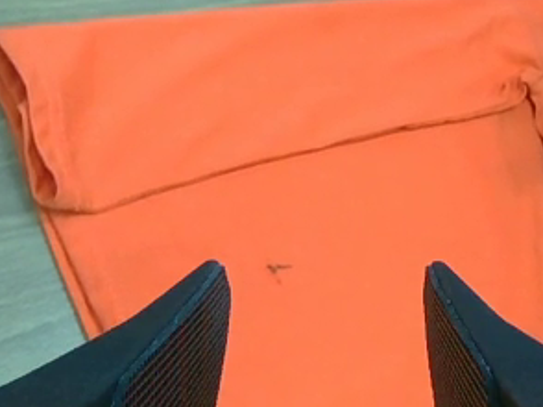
Of pixel (x=327, y=0) and pixel (x=187, y=333), the more remote from the camera is pixel (x=327, y=0).
Of the pair pixel (x=4, y=343) and pixel (x=409, y=317), the one farther out is pixel (x=409, y=317).
The estimated depth of pixel (x=65, y=73) from the camera is thirty-seven centimetres.
Judging by eye, pixel (x=420, y=82) is forty-nine centimetres from the camera.
The distance between the lens and pixel (x=335, y=219) is forty-two centimetres.
Going straight from pixel (x=4, y=343) to pixel (x=187, y=333) covers twenty-four centimetres.
The direct distance between pixel (x=65, y=73) and pixel (x=327, y=0) works out to twenty centimetres.
In the real scene, pixel (x=420, y=82) and pixel (x=335, y=219) are separated by thirteen centimetres, point to point.
